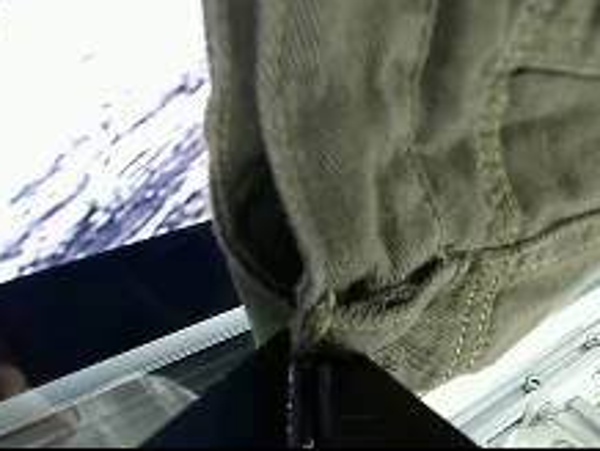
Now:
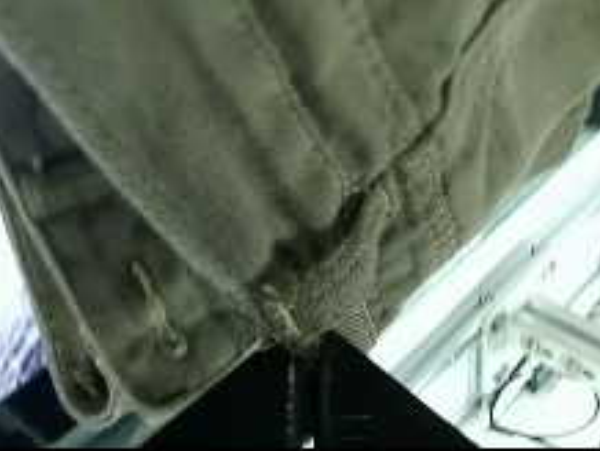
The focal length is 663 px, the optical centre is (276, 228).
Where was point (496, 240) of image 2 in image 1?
[565, 318]
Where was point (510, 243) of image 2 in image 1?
[575, 327]
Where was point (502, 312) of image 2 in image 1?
[548, 404]
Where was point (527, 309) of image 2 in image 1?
[571, 410]
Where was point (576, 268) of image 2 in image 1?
out of view
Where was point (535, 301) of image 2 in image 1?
[581, 404]
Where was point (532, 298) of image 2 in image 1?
[578, 399]
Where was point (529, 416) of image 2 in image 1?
out of view
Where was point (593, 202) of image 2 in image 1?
out of view
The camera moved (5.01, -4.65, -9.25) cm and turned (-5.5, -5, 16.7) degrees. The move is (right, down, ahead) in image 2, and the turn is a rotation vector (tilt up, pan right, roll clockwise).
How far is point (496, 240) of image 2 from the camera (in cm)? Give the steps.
Match in image 1: (565, 318)
Lens distortion: small
Without the rotation = (565, 318) rotated by (5.5, 5, -16.7) degrees = (640, 158)
Parallax in x = 640 - 496 = 144 px
Pixels from centre = 640 - 276 = 364 px
Depth = (focal length · move right - pixels from centre · move ahead) / parallax = (663 · 5.01 - 364 · (-9.25)) / 144 = (3321.63 - (-3367)) / 144 = 6688.63 / 144 = 46.4 cm
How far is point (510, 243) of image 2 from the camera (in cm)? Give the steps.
Match in image 1: (575, 327)
Lens distortion: small
Without the rotation = (575, 327) rotated by (5.5, 5, -16.7) degrees = (653, 164)
Parallax in x = 653 - 510 = 143 px
Pixels from centre = 653 - 276 = 377 px
Depth = (focal length · move right - pixels from centre · move ahead) / parallax = (663 · 5.01 - 377 · (-9.25)) / 143 = (3321.63 - (-3487.25)) / 143 = 6808.88 / 143 = 47.6 cm
